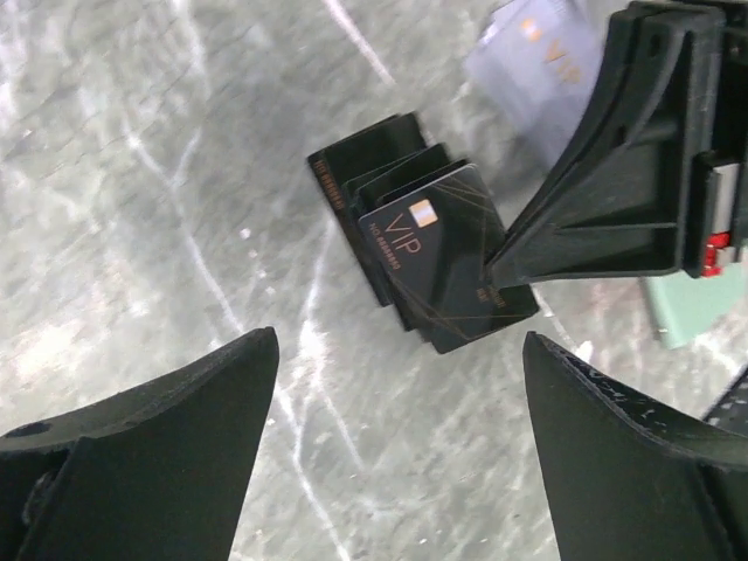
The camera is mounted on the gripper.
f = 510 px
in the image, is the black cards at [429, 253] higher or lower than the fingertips higher
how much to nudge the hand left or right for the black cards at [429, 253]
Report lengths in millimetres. 10 mm right
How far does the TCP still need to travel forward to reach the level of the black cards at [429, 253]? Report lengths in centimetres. 8.5 cm
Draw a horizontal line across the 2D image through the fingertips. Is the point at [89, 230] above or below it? above
